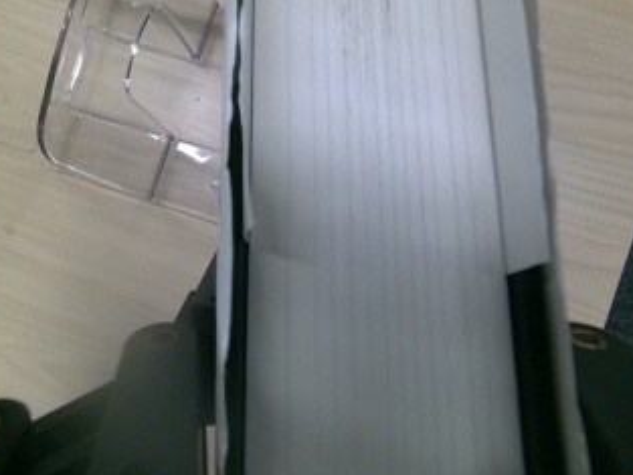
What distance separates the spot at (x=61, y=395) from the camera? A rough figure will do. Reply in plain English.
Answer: The spot at (x=61, y=395) lies at roughly 12 inches from the camera.
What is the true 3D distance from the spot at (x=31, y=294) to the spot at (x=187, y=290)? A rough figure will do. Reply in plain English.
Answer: In the real scene, the spot at (x=31, y=294) and the spot at (x=187, y=290) are separated by 4 inches, point to point.
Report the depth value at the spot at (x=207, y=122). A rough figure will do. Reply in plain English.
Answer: From where the picture was taken, the spot at (x=207, y=122) is about 12 inches away.
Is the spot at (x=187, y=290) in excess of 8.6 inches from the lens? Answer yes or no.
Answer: yes
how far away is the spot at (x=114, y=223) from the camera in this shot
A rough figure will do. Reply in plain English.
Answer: The spot at (x=114, y=223) lies at roughly 12 inches from the camera.
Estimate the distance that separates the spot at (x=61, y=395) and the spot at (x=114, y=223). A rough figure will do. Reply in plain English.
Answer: Measured point to point, the spot at (x=61, y=395) and the spot at (x=114, y=223) are 5 inches apart.
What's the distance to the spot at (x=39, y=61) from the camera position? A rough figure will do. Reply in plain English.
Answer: The z-distance from the camera to the spot at (x=39, y=61) is 12 inches.
